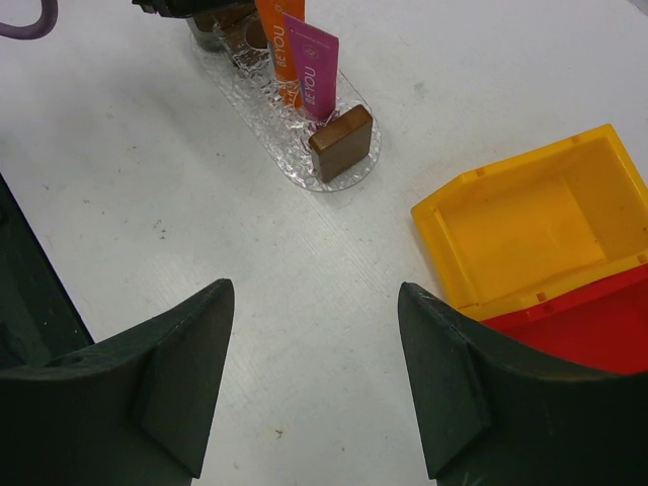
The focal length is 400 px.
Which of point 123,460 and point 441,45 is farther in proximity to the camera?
point 441,45

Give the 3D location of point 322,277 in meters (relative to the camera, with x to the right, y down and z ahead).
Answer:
(0.001, 0.037, 0.404)

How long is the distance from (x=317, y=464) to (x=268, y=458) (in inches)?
1.79

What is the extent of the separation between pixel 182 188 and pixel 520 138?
0.370 metres

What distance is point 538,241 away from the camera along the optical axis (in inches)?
15.63

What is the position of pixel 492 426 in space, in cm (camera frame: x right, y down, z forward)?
(3.1, 3.3, 7.1)

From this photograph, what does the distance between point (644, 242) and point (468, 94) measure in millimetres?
224

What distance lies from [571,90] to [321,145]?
0.985 feet

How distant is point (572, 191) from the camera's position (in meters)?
0.402

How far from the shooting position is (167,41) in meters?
0.478

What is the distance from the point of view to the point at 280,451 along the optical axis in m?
0.369

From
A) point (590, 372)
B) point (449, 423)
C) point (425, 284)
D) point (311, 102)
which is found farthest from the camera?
point (425, 284)

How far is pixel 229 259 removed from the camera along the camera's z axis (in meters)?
0.413

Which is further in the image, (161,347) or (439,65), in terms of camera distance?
(439,65)

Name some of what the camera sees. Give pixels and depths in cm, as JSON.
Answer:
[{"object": "tray", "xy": [355, 170], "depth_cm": 42.4}]

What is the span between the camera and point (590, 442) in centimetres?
5.0

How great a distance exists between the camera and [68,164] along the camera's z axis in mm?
449

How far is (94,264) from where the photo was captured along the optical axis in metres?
0.421
